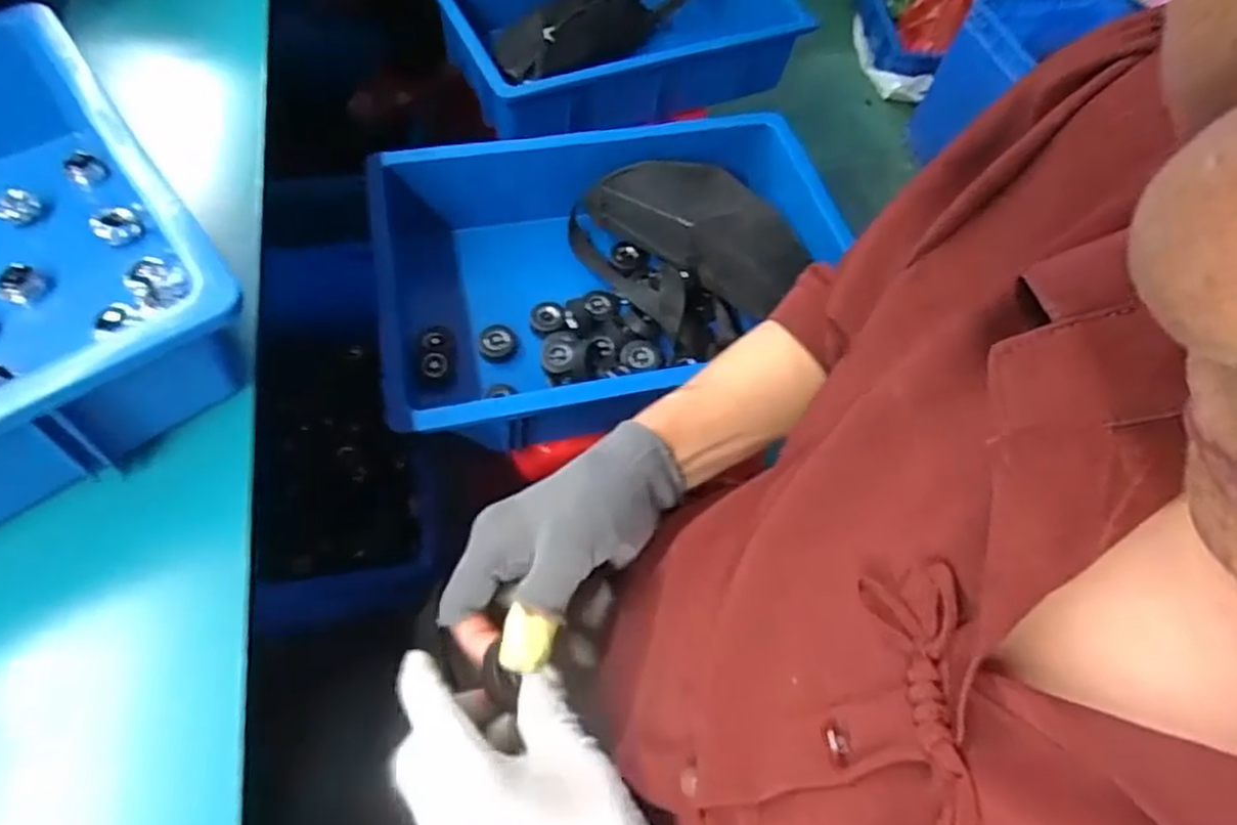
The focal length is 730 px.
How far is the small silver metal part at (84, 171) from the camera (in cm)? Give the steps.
Opposite edges: (64, 169), (109, 169)
Real span ≈ 3.1 cm
Apparent span = 109 − 64 = 45 px
Distance = focal length × real span ÷ apparent span = 730 × 3.1 ÷ 45 = 50.3 cm
